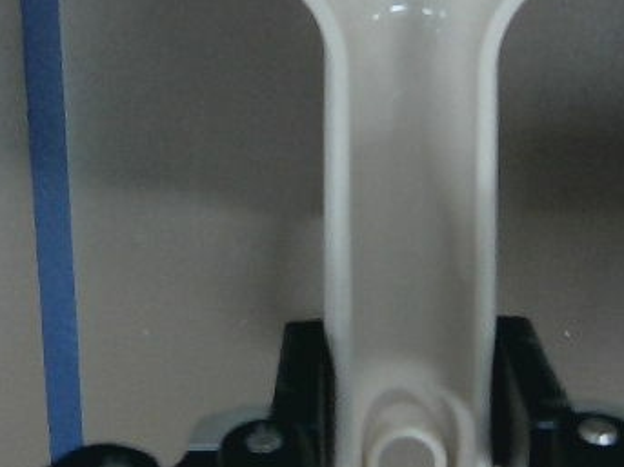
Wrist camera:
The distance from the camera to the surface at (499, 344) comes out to 145 millimeters.
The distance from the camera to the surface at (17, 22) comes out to 216 millimeters.
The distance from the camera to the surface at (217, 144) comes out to 223 millimeters.
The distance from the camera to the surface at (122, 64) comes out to 218 millimeters.
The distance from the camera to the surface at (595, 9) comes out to 207 millimeters.
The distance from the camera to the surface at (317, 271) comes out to 233 millimeters.
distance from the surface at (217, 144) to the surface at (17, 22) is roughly 59 millimeters
